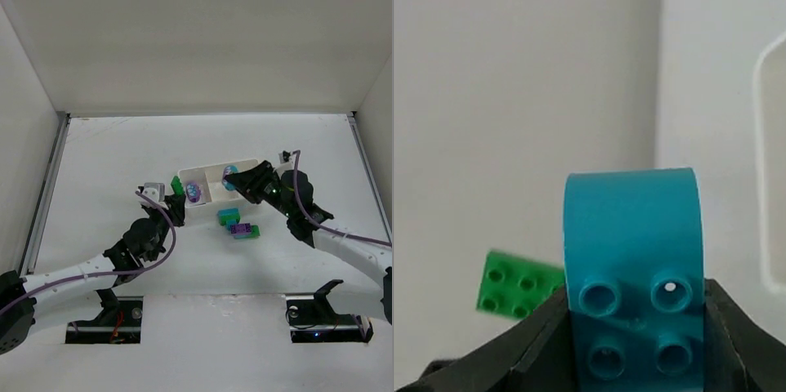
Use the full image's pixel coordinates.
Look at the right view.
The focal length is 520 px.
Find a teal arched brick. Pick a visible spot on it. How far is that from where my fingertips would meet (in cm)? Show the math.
Where the fingertips would meet: pixel (643, 291), depth ~ 14.9 cm
Teal arched brick: pixel (633, 221), depth ~ 12.1 cm
Forward = object depth - fingertip depth = 12.1 - 14.9 = -2.8 cm
Right of the fingertips ~ -0.1 cm
Down from the fingertips ~ -2.0 cm
Straight-line distance = sqrt(forward**2 + right**2 + down**2) = sqrt((-2.8)**2 + (-0.1)**2 + (-2.0)**2) = 3.4 cm
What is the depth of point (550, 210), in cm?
77.4
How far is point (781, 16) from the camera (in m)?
0.451
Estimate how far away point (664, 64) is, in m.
0.728
